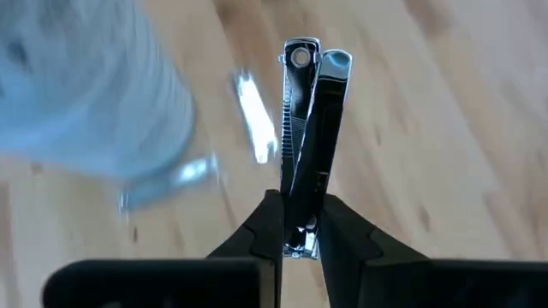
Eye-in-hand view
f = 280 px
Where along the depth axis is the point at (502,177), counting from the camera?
It's roughly 23.5 centimeters from the lens.
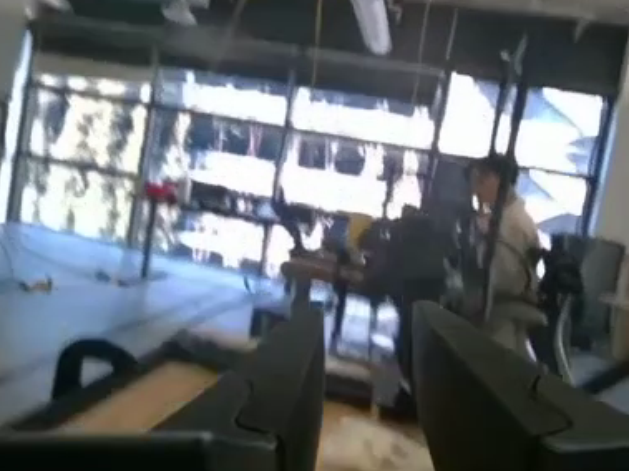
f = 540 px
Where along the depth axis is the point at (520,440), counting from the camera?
It's roughly 6.1 centimeters from the lens.
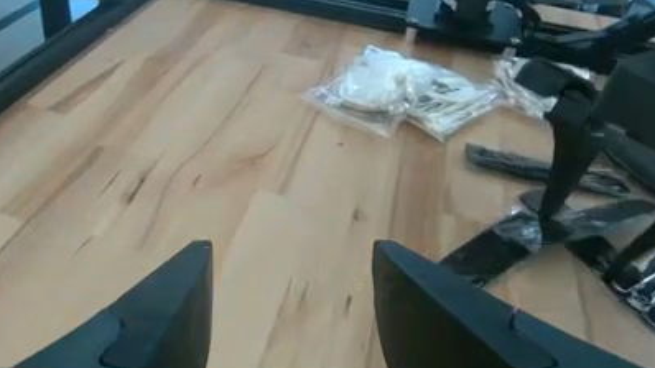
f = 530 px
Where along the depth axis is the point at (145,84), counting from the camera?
It's roughly 47.2 centimeters from the lens.
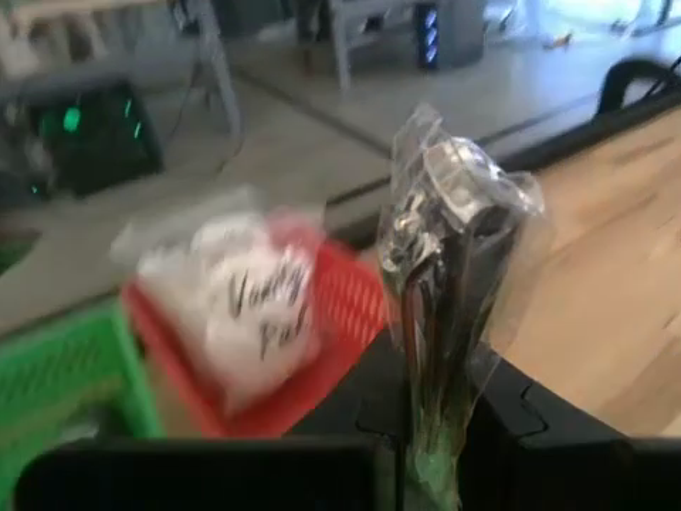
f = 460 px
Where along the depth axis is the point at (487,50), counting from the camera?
It's roughly 382.7 centimeters from the lens.
